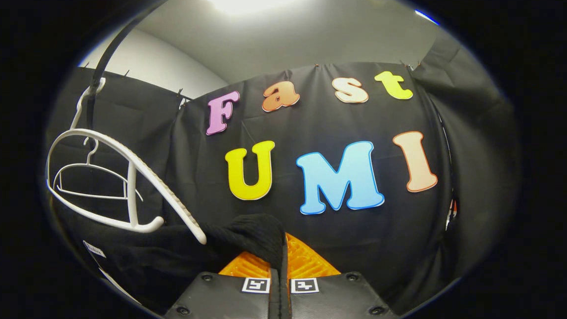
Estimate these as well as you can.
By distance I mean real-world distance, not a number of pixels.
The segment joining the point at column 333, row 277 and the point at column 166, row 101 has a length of 64.4 inches.
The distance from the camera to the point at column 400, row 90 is 23.4 inches.
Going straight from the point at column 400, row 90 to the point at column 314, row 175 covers 28.2 inches.
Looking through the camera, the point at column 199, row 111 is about 41.6 inches away.
